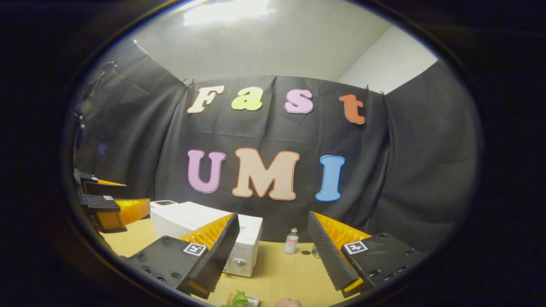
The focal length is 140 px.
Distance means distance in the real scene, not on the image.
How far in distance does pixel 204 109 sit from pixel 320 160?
923mm

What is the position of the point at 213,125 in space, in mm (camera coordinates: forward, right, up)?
(847, -414, 240)

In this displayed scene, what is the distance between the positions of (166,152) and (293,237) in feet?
3.60

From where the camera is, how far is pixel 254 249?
33.0cm

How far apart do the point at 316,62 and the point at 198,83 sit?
160.7 centimetres

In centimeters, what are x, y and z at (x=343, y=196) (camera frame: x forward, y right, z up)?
(71.3, 41.3, -26.9)

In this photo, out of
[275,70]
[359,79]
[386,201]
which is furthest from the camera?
[275,70]

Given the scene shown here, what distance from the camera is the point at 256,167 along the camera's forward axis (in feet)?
2.52

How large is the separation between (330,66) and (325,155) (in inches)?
69.76

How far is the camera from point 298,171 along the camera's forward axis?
753mm

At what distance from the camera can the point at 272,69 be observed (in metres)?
1.64

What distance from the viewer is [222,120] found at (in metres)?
0.85

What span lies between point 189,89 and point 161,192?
106.9cm

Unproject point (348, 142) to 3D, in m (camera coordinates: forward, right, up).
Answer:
(0.758, 0.464, 0.101)

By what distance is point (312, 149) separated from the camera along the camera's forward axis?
2.531ft

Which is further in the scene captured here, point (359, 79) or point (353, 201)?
point (359, 79)

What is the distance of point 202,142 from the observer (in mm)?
826

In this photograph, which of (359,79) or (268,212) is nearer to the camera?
(268,212)

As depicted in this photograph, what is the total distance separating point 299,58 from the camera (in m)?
1.41

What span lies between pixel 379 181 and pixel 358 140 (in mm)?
342

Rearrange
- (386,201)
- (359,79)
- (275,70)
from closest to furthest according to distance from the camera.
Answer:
(386,201)
(359,79)
(275,70)

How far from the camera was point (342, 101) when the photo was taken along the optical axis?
0.81 metres

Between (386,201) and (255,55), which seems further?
(255,55)
